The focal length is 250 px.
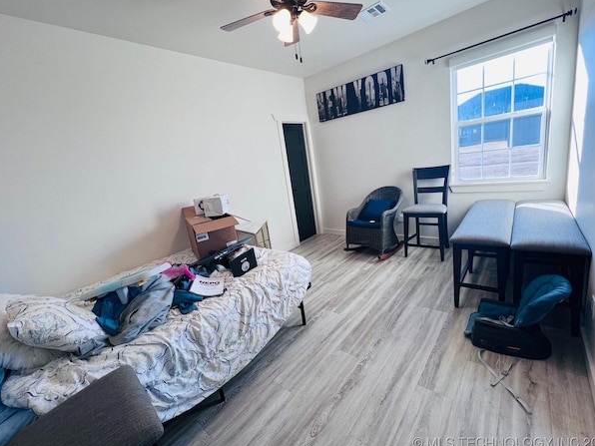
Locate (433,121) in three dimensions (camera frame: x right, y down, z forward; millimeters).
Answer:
(1756, -1314, 3225)

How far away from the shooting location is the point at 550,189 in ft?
8.85

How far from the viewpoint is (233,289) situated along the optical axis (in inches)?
68.1

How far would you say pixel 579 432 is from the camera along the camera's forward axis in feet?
3.95

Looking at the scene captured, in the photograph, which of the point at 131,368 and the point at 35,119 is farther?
the point at 35,119

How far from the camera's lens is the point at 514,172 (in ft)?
9.58

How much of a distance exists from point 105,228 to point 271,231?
2.04 metres

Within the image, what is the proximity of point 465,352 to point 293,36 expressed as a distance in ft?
8.89

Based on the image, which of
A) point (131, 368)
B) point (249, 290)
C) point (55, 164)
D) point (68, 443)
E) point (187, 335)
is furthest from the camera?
point (55, 164)

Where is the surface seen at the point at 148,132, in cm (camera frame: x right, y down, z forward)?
(-152, -93, 255)

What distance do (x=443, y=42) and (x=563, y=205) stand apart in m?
2.19

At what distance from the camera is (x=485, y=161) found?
3.07 meters

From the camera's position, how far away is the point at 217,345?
1509mm

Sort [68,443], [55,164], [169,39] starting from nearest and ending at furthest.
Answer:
[68,443] < [55,164] < [169,39]

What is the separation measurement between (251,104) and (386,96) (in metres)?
1.89

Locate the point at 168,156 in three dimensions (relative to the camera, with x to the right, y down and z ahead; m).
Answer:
(-1.39, -0.72, 2.70)

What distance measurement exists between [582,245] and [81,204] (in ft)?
12.2

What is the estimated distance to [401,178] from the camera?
3.66 metres

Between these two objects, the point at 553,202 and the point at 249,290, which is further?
the point at 553,202

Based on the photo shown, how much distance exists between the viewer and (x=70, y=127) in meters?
2.12

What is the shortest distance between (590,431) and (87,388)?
2267 millimetres

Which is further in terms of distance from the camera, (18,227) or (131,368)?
(18,227)

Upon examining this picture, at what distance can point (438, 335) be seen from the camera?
1.91 meters
